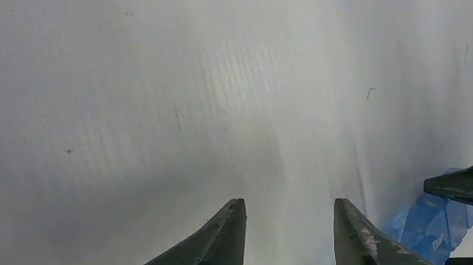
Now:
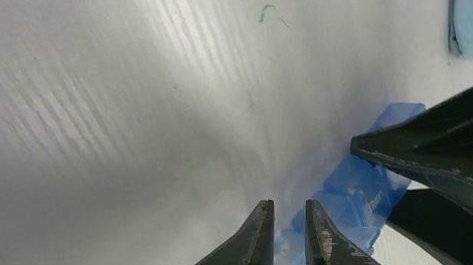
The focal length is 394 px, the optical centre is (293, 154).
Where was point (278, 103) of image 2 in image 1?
[371, 158]
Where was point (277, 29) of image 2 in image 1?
[376, 105]
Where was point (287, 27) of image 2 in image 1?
[382, 104]
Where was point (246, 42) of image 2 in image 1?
[357, 111]
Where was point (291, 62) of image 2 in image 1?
[382, 130]
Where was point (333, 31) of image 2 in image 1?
[411, 112]
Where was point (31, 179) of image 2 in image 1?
[233, 177]
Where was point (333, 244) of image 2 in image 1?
on the gripper
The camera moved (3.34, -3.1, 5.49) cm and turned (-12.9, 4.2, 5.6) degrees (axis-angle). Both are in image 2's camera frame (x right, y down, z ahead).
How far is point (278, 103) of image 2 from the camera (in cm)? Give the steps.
Same point in image 1: (371, 158)
Lens distortion: small
Without the rotation = (371, 158) rotated by (12.9, -4.2, -5.6) degrees = (339, 62)
Disparity in x = 339 - 278 = 61 px
Pixels from centre = 339 - 293 = 46 px
Depth = (focal length * move right - pixels from centre * move ahead) / disparity = (394 * 3.34 - 46 * 5.49) / 61 = (1315.96 - 252.54) / 61 = 1063.42 / 61 = 17.4 cm
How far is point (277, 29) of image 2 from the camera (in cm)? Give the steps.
Same point in image 1: (376, 105)
Lens distortion: small
Without the rotation = (376, 105) rotated by (12.9, -4.2, -5.6) degrees = (340, 5)
Disparity in x = 340 - 277 = 63 px
Pixels from centre = 340 - 293 = 47 px
Depth = (focal length * move right - pixels from centre * move ahead) / disparity = (394 * 3.34 - 47 * 5.49) / 63 = (1315.96 - 258.03) / 63 = 1057.93 / 63 = 16.8 cm
